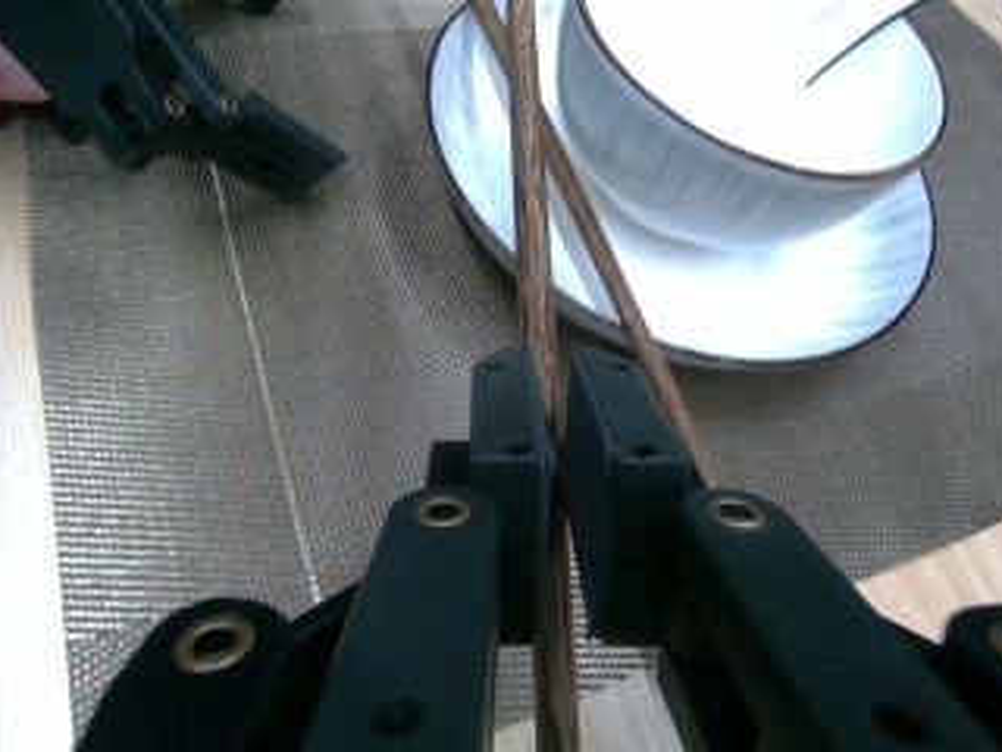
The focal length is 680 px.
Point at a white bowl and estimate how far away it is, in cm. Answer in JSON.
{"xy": [737, 151], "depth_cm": 16.6}
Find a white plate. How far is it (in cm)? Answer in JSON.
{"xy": [771, 305], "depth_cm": 23.4}
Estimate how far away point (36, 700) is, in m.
0.149
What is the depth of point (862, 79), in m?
0.213
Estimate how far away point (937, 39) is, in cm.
35.5
